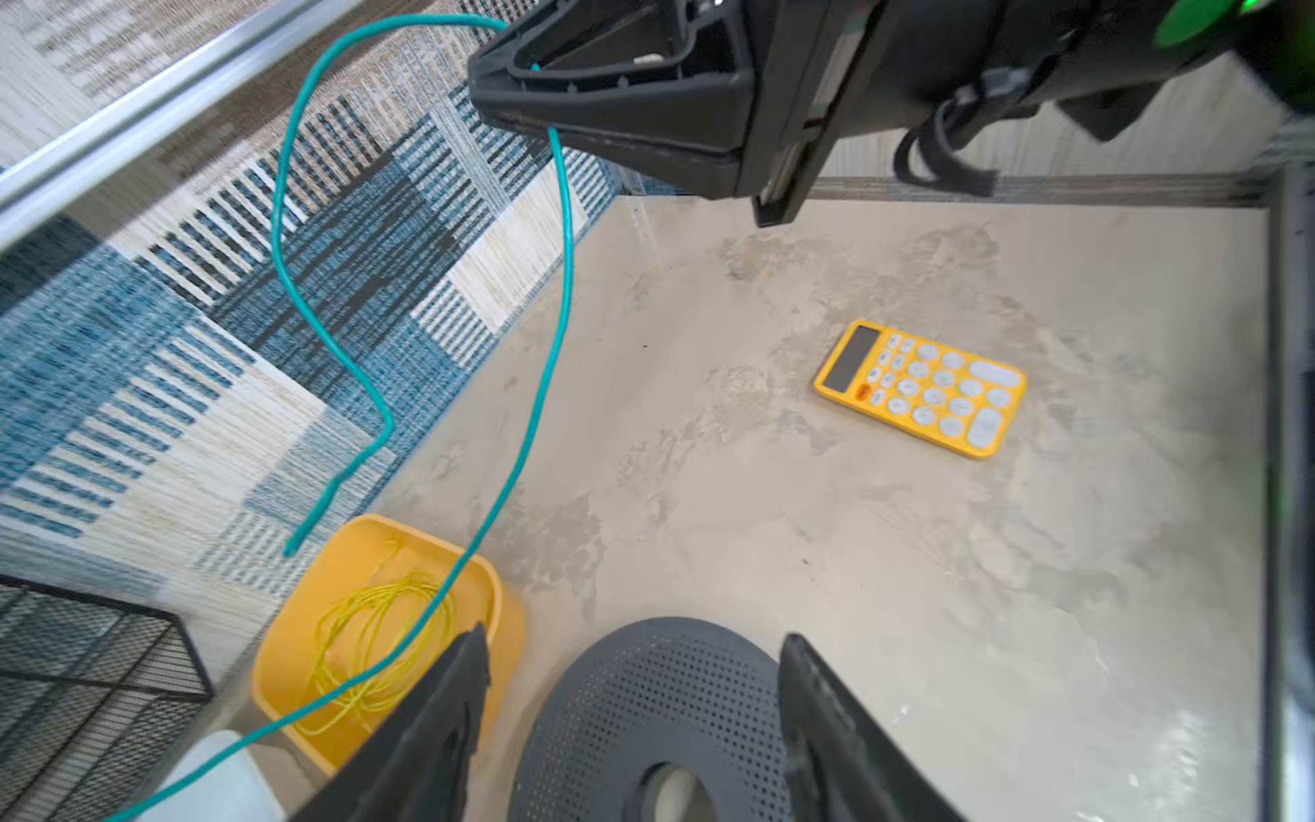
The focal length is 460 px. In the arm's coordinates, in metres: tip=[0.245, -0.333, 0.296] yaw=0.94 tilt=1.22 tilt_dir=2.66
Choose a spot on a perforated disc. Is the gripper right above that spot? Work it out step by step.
Perforated disc: pixel (642, 682)
Going straight down, the gripper lands at: (797, 774)
Error right in the picture ≈ -0.077 m
Error up in the picture ≈ 0.041 m
Picture right, in the arm's axes = (cos(yaw), sin(yaw)) = (cos(0.94), sin(0.94)) = (0.590, 0.808)
Picture up, in the arm's axes = (-sin(yaw), cos(yaw)) = (-0.808, 0.590)
Move = error right * picture right + error up * picture up = -0.077 * (0.590, 0.808) + 0.041 * (-0.808, 0.590) = (-0.079, -0.038) m
New position = tip + move = (0.245, -0.333) + (-0.079, -0.038) = (0.166, -0.371) m
Distance to move = sqrt((-0.079)^2 + (-0.038)^2) = 0.088 m
Lined up (within 0.02 m)? 0.088 >= 0.02, so no
